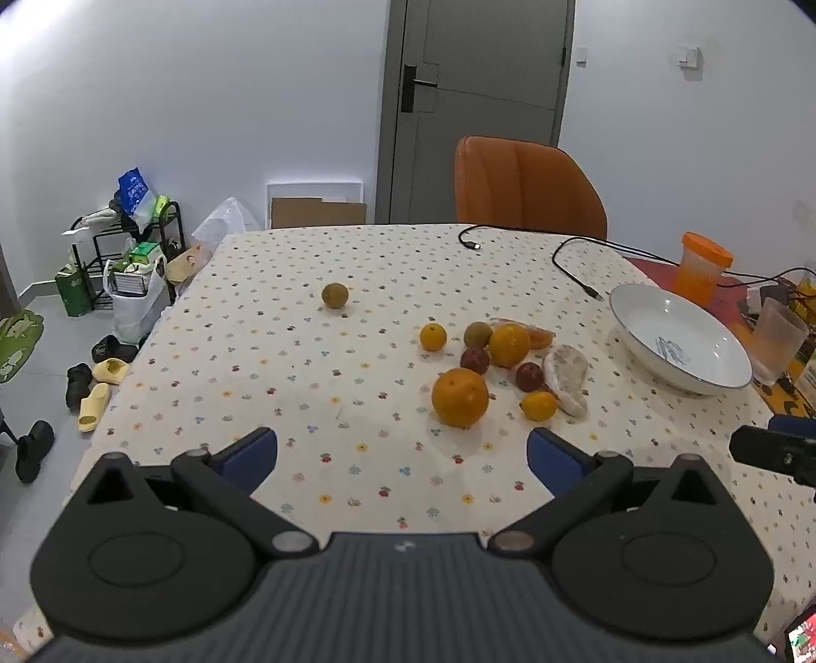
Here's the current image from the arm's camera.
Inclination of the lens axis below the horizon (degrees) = 35
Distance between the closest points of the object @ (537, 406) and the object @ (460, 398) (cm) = 3.5
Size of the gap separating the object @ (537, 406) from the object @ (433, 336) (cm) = 9.1
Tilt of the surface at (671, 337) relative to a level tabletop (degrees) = 5
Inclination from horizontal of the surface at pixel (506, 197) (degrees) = 72
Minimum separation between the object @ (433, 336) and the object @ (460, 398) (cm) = 6.6
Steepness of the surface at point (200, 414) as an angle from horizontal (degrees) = 0
